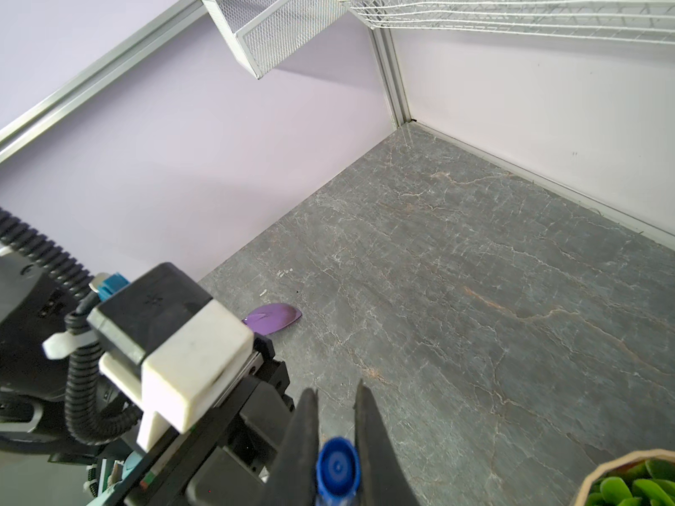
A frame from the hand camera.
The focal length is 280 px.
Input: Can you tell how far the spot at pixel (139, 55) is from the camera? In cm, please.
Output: 43.3
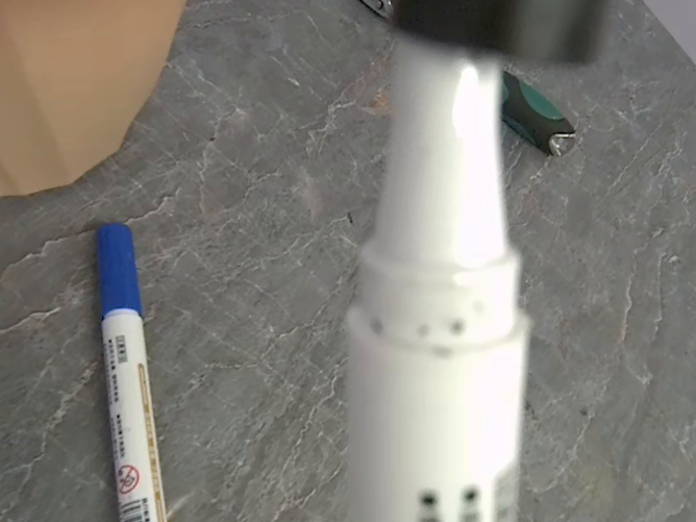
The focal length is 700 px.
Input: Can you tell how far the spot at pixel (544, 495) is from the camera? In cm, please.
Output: 30.3
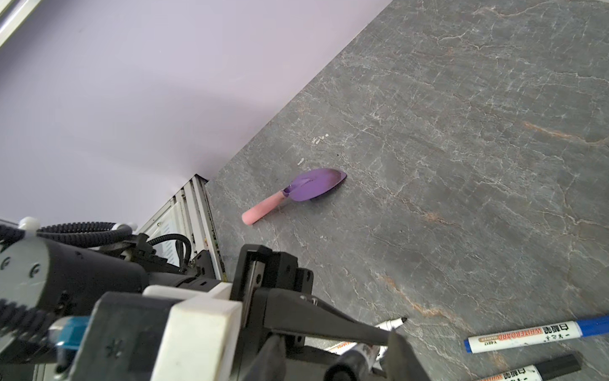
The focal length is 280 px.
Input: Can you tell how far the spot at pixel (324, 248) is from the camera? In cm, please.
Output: 44.6
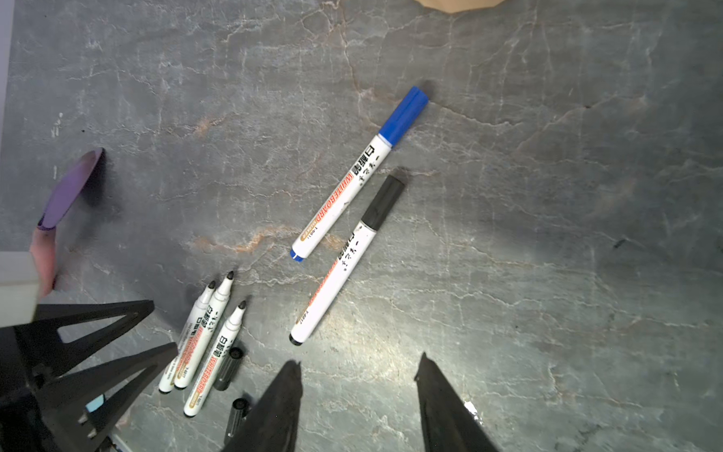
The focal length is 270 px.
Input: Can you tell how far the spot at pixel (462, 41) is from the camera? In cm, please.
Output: 16.5
